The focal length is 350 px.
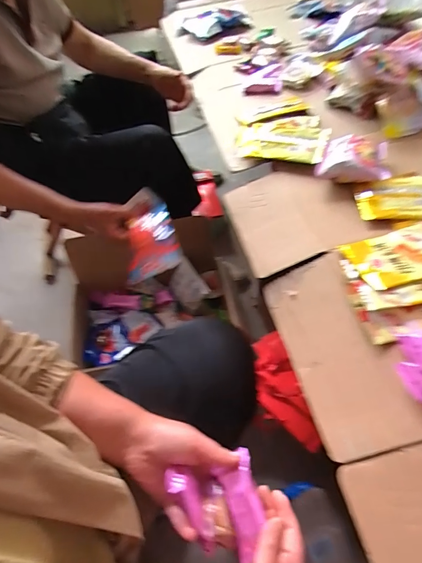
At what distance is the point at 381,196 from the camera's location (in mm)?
603

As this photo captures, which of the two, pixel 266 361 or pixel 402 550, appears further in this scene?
pixel 266 361

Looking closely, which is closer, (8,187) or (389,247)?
(389,247)

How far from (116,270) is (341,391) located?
52.1 cm

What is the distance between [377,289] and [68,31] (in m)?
0.973

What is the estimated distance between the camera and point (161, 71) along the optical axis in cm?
91.7

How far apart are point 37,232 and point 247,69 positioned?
35.79 inches

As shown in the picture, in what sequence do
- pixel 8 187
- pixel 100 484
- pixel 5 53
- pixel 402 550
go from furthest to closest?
pixel 5 53
pixel 8 187
pixel 402 550
pixel 100 484

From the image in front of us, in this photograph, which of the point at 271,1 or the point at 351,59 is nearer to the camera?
the point at 351,59

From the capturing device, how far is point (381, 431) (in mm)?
420

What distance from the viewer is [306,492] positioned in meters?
0.649

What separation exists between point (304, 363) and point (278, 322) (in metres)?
0.076

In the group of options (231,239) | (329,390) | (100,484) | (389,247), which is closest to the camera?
(100,484)

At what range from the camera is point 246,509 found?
376 mm

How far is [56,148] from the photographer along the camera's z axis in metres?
0.884

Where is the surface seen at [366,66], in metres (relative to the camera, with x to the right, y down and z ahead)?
(0.309, -0.428, 0.704)

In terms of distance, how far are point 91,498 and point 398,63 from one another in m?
0.880

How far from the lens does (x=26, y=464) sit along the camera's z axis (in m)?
0.254

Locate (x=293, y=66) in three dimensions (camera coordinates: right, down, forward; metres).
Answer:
(0.209, -0.543, 0.894)

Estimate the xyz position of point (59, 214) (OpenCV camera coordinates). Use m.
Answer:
(-0.290, -0.129, 0.679)

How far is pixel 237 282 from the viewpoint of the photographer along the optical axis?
1123 millimetres

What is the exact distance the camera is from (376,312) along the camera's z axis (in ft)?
1.572

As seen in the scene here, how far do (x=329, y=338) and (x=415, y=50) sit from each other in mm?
644
